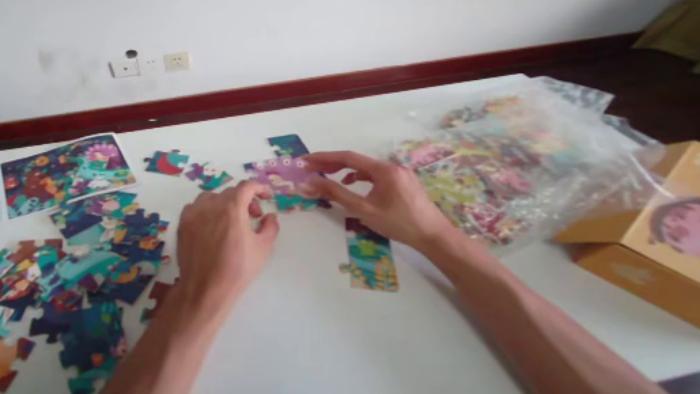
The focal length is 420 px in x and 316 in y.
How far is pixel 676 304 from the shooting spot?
19.63 inches

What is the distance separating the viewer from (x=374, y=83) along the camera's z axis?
6.495 feet

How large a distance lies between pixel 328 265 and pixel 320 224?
56 millimetres

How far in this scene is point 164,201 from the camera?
46.3 cm

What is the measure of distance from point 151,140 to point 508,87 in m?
0.50

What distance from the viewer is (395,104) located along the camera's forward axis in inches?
25.00

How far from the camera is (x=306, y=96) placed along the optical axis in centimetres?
190.8

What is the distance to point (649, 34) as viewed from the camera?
2207 millimetres

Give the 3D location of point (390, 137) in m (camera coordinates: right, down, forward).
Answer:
(0.050, -0.102, 0.588)

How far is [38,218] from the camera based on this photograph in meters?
0.41

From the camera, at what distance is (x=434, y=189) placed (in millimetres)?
532

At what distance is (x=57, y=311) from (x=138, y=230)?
12.2 cm

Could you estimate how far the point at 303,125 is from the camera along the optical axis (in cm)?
59.0

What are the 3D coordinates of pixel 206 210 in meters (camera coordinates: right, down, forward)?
(-0.132, 0.021, 0.394)

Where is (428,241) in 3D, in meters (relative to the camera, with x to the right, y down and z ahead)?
(0.061, 0.047, 0.436)

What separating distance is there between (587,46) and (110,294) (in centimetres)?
245.8

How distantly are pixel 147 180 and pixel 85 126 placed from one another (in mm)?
1179
